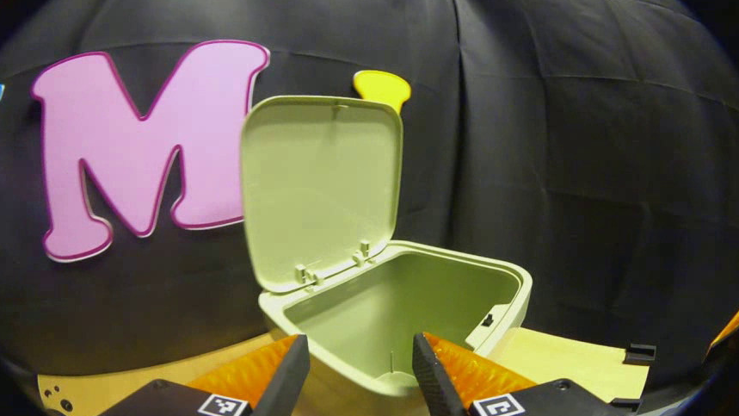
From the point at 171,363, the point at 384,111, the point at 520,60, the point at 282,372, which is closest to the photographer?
the point at 282,372

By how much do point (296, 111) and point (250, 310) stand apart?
37.1 centimetres

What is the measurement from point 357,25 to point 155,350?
707 mm

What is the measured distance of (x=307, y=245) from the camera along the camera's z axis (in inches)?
9.26

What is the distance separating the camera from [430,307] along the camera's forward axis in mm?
293

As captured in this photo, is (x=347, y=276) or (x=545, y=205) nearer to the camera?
(x=347, y=276)

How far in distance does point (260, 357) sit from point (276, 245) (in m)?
0.12

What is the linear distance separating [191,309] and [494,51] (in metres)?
0.93

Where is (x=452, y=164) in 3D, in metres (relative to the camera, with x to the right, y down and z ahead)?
(0.201, -0.119, 0.639)

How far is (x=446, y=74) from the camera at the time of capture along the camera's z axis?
0.56 metres

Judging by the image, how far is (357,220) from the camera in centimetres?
26.6

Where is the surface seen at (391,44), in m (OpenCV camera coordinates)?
(0.045, -0.352, 0.436)

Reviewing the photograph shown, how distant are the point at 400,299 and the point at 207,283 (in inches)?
10.64

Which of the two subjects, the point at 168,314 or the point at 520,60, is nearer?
the point at 168,314

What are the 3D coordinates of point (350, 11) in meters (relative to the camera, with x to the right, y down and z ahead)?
(-0.027, -0.389, 0.363)

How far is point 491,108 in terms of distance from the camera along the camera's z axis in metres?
0.61

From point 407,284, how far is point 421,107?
411mm

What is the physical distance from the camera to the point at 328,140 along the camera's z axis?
0.22m

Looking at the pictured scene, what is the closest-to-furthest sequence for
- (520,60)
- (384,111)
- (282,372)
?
(282,372) < (384,111) < (520,60)

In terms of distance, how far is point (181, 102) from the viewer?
245 millimetres

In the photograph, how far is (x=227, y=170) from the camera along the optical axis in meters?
0.31

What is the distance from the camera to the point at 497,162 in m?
0.62

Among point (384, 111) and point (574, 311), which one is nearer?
point (384, 111)
